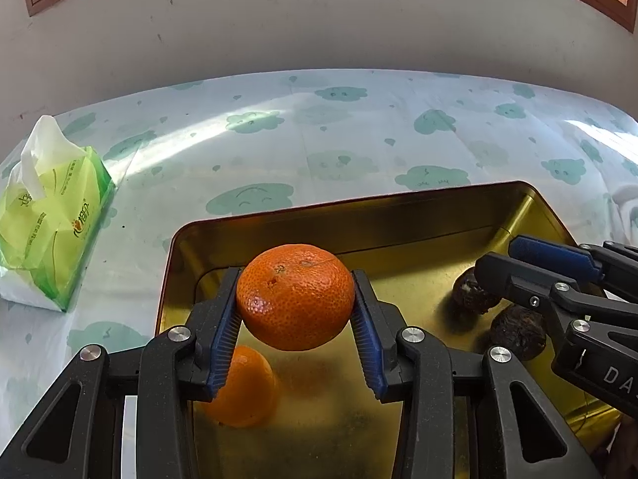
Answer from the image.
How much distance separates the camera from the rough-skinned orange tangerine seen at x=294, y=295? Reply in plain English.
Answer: The camera is separated from the rough-skinned orange tangerine seen at x=294, y=295 by 8.9 centimeters.
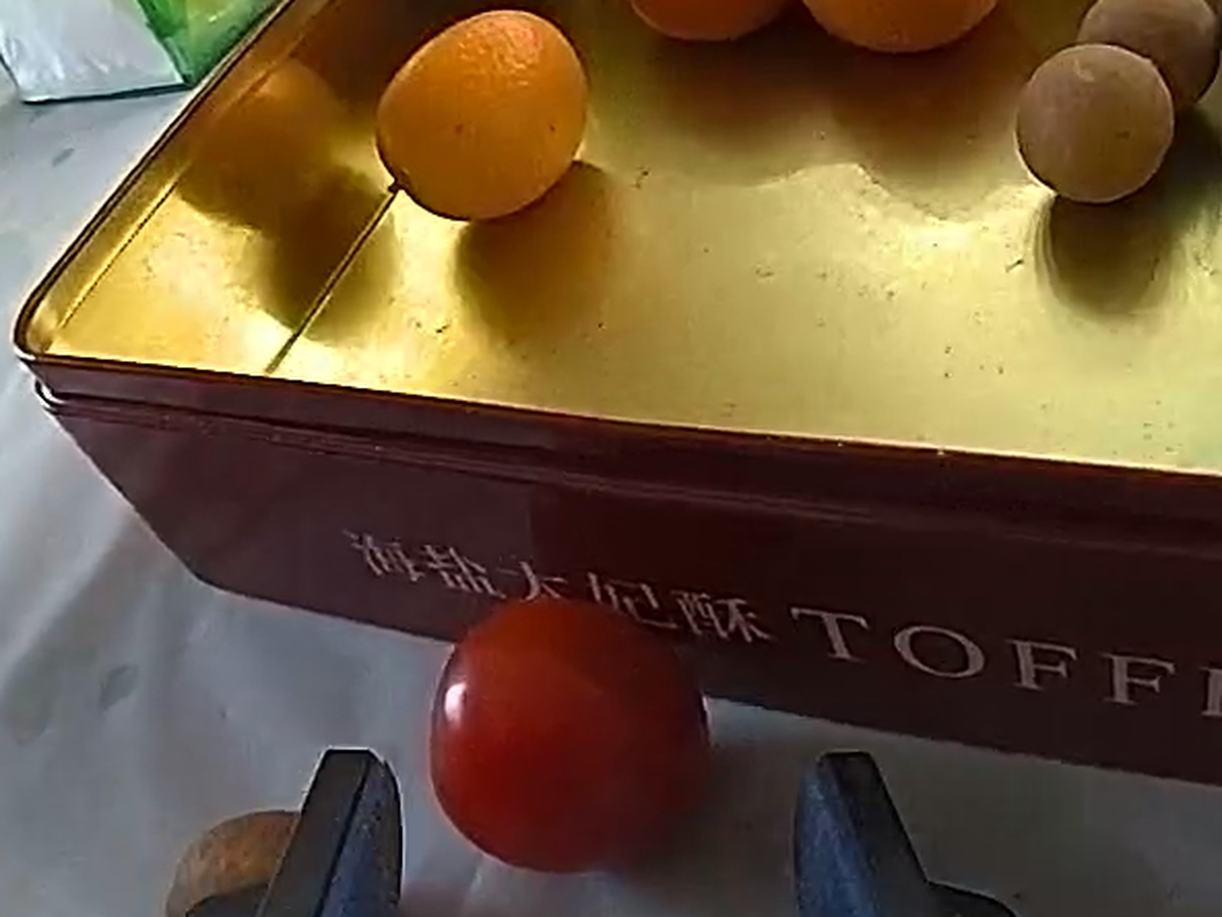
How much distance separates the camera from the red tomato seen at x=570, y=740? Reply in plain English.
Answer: The camera is separated from the red tomato seen at x=570, y=740 by 13.0 centimeters.
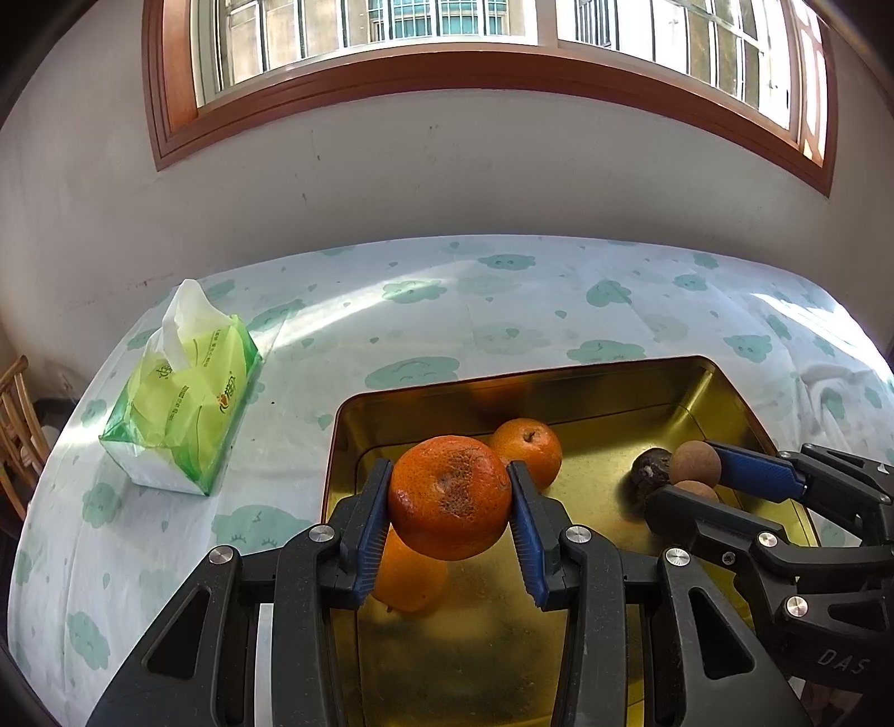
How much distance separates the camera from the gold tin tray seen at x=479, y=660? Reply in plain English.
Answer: The camera is separated from the gold tin tray seen at x=479, y=660 by 11.7 centimeters.
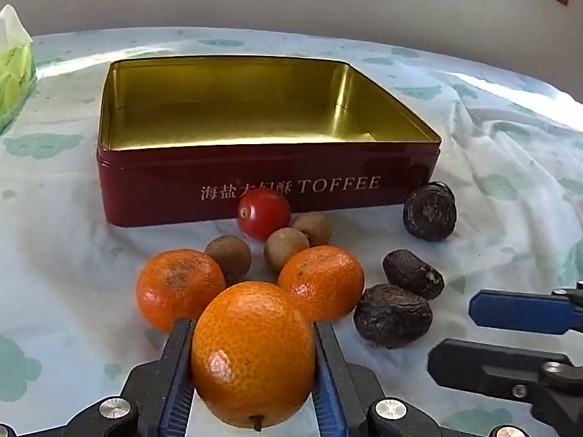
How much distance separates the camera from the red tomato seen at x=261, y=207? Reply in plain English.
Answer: The camera is separated from the red tomato seen at x=261, y=207 by 23.2 centimeters.
